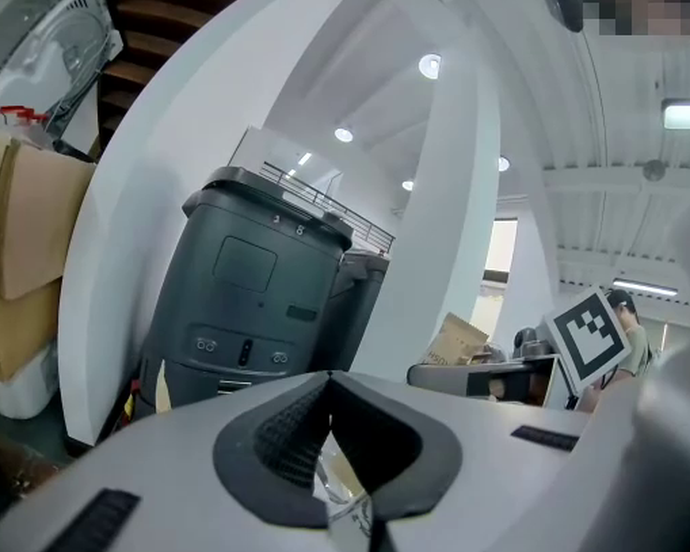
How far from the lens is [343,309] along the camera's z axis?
1.015 m

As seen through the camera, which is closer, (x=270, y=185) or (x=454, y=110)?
(x=270, y=185)

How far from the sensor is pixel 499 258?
5.019 m

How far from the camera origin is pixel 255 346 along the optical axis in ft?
1.834

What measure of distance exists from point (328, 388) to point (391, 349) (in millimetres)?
527

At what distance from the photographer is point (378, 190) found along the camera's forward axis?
621.7cm

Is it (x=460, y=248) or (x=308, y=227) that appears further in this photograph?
(x=308, y=227)

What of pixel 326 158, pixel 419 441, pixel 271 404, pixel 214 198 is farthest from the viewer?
pixel 326 158

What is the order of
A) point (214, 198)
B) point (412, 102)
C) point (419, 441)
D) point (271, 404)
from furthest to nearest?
point (412, 102) → point (214, 198) → point (271, 404) → point (419, 441)

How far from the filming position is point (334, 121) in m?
4.666

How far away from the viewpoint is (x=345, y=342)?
0.968m

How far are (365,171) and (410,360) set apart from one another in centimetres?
636.6

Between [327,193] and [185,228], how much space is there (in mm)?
5965

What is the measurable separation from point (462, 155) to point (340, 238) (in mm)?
495

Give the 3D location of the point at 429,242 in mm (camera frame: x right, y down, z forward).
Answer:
(254, -101, 592)

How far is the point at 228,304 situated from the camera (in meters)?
0.502

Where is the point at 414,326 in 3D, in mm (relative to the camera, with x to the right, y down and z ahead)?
(191, 138, 547)

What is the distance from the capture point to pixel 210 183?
452mm

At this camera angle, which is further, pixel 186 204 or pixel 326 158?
pixel 326 158

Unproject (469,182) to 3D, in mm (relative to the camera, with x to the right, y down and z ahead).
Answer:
(368, -269, 521)

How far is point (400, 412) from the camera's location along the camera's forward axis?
6.4 cm

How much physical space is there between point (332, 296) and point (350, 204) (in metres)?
5.507

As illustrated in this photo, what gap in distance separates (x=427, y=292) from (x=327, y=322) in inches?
24.45
